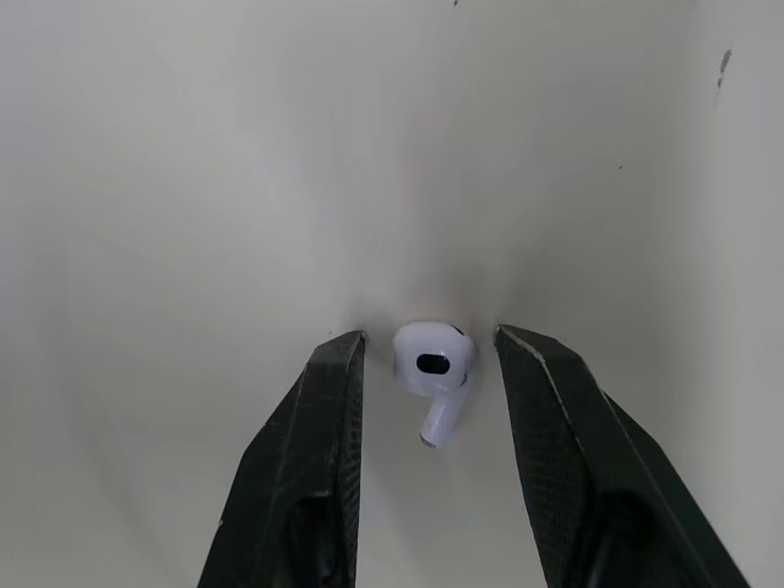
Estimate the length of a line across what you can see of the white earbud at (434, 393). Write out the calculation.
Real size ≈ 2.8 cm
Edges: (434, 322), (434, 446)
Size in pixels = 446 − 322 = 124 px
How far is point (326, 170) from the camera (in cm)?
9.2
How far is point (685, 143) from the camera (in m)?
0.09
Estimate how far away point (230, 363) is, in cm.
10.9
